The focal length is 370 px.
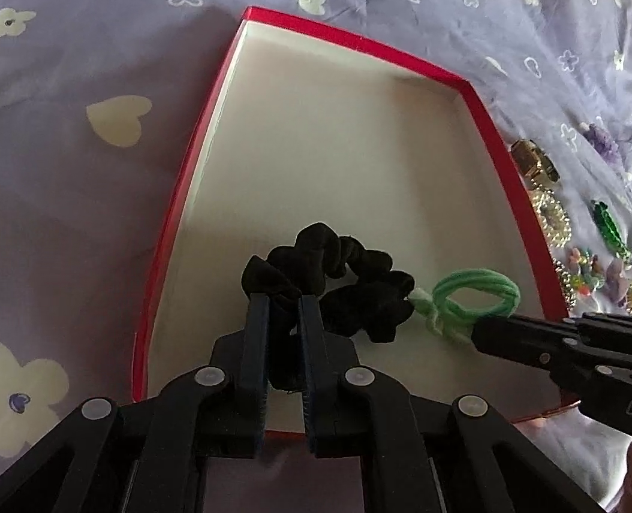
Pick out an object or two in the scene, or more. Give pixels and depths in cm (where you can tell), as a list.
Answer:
- black scrunchie [347, 282]
- red box [191, 171]: 15.0 cm

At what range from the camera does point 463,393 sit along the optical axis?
0.535ft

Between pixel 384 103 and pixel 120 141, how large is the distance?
195 millimetres

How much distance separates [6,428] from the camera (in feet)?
0.270

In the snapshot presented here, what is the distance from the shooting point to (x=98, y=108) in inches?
6.37

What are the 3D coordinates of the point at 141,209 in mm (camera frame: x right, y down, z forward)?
(-77, -20, 149)

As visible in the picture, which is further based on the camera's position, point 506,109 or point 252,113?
point 506,109

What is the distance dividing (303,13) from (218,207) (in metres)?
0.254

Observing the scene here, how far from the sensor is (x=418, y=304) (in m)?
0.169

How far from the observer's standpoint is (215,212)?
165 mm

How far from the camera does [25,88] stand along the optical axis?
0.145m

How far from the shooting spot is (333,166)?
0.209 m

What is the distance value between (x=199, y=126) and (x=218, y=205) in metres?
0.038

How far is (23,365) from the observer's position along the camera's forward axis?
95 mm

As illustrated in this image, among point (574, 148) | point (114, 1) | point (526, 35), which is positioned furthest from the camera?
point (526, 35)

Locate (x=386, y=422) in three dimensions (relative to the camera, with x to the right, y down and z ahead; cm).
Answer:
(1.5, 3.4, 6.9)

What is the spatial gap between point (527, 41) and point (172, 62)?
56.0 centimetres

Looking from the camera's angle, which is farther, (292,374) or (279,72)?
(279,72)
